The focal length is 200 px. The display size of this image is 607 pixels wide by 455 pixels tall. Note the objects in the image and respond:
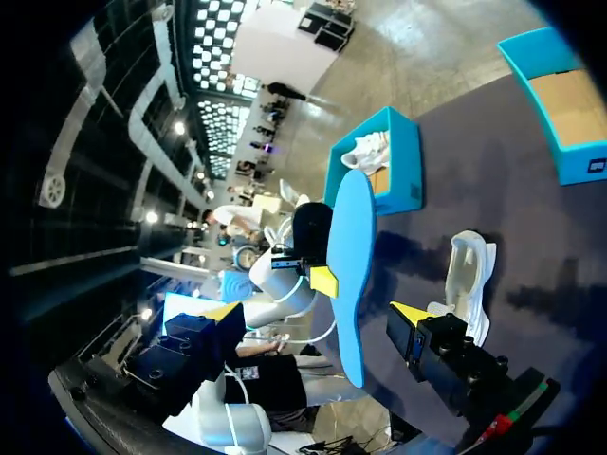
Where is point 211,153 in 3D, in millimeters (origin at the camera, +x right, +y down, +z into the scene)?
(-4319, -3257, 6856)

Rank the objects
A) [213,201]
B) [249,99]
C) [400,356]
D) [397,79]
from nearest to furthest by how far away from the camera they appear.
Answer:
1. [400,356]
2. [397,79]
3. [249,99]
4. [213,201]

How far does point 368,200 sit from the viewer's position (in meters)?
0.159

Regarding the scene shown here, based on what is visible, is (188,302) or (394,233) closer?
(394,233)

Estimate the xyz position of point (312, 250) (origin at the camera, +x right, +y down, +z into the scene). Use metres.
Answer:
(-0.007, 0.026, 0.296)

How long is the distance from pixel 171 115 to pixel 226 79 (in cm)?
220.3

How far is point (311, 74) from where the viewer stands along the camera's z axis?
4.306 m

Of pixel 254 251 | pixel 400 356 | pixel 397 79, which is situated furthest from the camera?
pixel 254 251

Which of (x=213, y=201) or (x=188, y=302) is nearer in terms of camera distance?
(x=188, y=302)

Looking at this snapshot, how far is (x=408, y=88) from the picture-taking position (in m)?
1.549

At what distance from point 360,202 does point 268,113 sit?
7645 millimetres

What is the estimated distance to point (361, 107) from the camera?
2370 mm

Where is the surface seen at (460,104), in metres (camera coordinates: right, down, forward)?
(0.423, -0.378, 0.381)

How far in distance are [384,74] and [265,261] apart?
2.849 m

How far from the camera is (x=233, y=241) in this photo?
3.296 m

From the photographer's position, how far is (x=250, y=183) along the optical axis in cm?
688.5

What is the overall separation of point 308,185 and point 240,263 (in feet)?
6.151

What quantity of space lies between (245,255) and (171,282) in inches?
187.07

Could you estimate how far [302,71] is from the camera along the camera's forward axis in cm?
421.2

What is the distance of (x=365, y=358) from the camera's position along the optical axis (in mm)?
587

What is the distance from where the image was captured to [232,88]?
5.099 meters

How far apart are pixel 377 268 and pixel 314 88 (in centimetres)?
595.7

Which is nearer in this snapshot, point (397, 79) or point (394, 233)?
point (394, 233)
